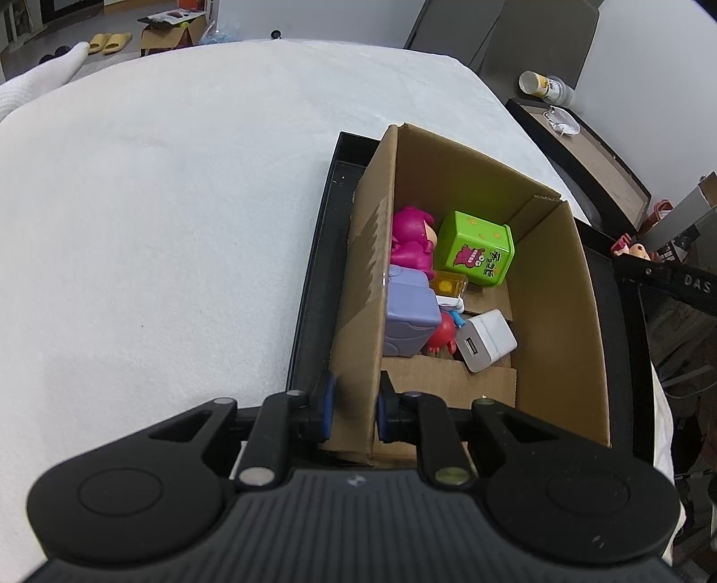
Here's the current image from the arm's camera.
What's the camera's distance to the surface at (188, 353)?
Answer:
20.1 cm
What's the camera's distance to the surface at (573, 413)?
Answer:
17.6 cm
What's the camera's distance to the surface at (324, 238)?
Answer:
26.4 cm
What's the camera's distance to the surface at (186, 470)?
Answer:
5.6 cm
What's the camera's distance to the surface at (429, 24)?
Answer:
112.4 cm
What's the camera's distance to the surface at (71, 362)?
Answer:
17.1 cm
